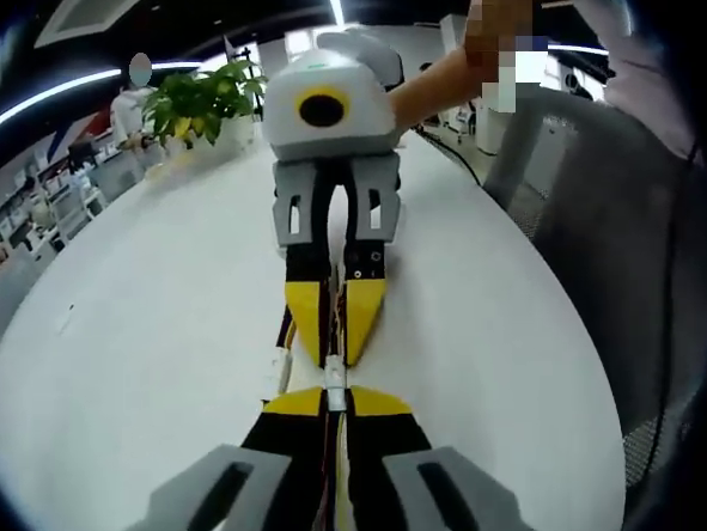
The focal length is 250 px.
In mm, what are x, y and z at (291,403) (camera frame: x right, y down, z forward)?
(-23, 53, 84)

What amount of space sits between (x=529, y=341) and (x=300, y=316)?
5.73 inches

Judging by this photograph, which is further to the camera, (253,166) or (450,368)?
(253,166)

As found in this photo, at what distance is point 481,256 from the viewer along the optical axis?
0.20m

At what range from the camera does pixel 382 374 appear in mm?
130

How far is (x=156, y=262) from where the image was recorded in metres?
0.24

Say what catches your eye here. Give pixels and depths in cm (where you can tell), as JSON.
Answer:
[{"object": "grey mesh chair", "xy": [593, 213]}, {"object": "leafy green plant", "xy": [206, 99], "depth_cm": 45.6}, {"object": "smooth white table", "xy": [138, 368], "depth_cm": 13.1}, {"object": "small white plastic connector", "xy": [333, 377], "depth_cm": 12.5}]

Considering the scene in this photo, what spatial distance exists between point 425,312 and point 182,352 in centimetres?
17.6

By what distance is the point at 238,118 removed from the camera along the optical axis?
0.54 meters

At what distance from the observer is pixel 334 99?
107 millimetres

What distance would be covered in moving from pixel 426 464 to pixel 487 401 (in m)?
0.08

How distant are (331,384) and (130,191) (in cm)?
113.5

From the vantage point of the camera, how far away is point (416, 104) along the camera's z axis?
22.6cm

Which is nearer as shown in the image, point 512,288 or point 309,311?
point 309,311

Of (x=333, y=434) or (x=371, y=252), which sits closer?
(x=333, y=434)

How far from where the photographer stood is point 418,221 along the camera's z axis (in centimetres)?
24.8

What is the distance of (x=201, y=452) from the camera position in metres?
0.09

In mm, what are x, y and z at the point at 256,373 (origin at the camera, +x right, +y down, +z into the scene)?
(-58, 65, 134)
